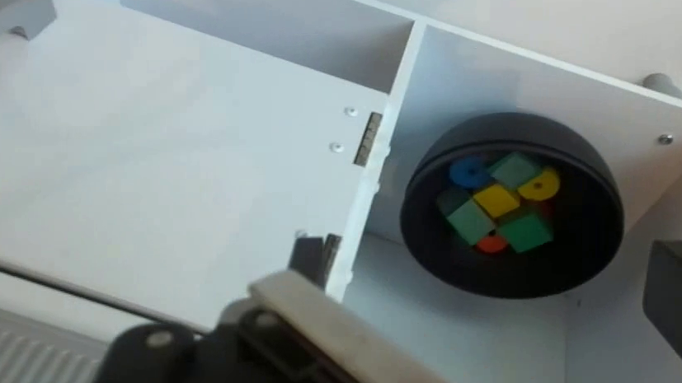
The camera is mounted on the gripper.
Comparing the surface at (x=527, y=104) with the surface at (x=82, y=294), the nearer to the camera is the surface at (x=82, y=294).
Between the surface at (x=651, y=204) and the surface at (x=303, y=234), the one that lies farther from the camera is the surface at (x=651, y=204).
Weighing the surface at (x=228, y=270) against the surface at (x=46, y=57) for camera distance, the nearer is the surface at (x=228, y=270).
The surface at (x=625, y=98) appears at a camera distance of 17.6 inches.
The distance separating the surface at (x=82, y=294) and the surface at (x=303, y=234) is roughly 4.0 inches.
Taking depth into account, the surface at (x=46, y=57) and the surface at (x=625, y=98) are 15.5 inches apart.
